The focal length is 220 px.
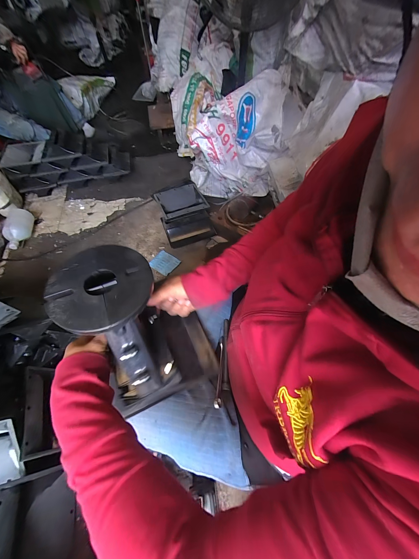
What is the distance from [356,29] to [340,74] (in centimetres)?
9.5

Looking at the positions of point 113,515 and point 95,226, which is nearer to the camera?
point 113,515

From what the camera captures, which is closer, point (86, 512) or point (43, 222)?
point (86, 512)

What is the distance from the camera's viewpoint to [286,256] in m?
0.259

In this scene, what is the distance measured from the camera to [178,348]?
421 mm

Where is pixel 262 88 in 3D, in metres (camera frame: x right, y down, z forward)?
(0.227, -0.816, 0.924)

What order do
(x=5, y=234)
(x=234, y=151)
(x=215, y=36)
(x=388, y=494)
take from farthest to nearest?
(x=215, y=36) → (x=5, y=234) → (x=234, y=151) → (x=388, y=494)

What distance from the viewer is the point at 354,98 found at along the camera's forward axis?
1.585 feet

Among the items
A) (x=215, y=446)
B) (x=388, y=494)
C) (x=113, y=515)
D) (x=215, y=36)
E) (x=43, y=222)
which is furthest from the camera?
(x=215, y=36)

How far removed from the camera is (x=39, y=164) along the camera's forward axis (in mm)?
1369

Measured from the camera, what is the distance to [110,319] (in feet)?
0.760

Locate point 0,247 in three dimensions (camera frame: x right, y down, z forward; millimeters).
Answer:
(-1199, -181, 1259)

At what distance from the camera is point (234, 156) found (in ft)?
3.411

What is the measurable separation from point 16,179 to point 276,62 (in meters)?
1.709

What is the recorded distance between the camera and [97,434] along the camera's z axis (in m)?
0.236

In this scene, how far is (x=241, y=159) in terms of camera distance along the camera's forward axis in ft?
3.330

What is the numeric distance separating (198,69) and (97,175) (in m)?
1.097

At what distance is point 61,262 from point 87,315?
1.152 m

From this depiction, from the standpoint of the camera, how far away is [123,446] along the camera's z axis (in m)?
0.235

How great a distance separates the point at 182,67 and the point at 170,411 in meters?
2.508

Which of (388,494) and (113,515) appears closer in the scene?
(388,494)

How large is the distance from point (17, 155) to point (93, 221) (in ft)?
2.299

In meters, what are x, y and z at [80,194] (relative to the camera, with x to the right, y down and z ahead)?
(-0.875, -0.580, 1.489)
